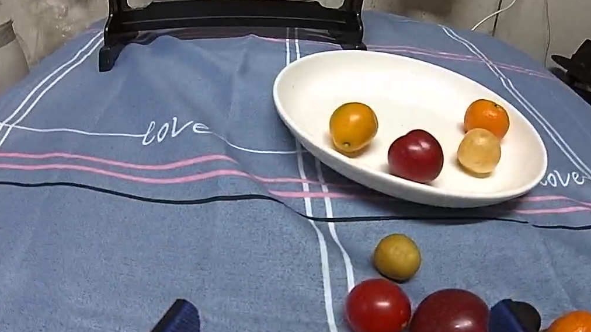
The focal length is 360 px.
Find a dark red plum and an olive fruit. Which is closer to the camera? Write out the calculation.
Dark red plum: at (449, 328), depth ~ 15.1 cm
Olive fruit: at (396, 257), depth ~ 19.6 cm
Depths: 15.1 < 19.6
Answer: dark red plum
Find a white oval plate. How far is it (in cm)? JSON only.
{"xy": [308, 86], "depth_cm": 33.6}
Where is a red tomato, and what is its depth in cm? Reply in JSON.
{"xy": [378, 309], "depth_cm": 16.4}
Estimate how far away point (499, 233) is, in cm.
24.2
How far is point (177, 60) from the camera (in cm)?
37.3
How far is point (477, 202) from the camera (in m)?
0.232
